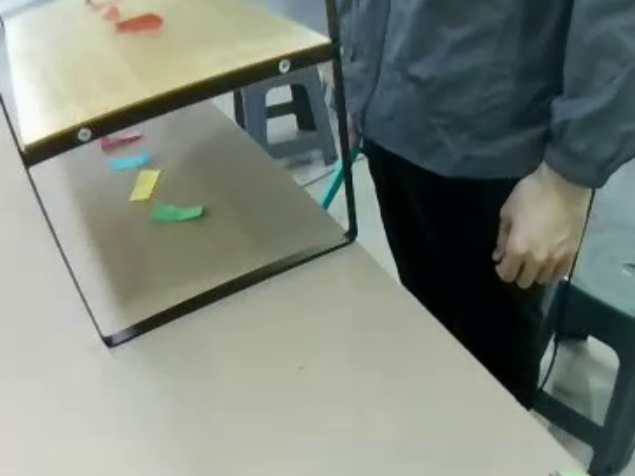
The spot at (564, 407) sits 1.145 m from the camera.
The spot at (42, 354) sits 0.430 m from the camera.
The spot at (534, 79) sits 0.564 m from the camera.
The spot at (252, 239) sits 0.513 m from the camera.
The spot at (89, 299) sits 0.476 m from the camera.
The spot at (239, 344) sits 0.417 m from the camera.
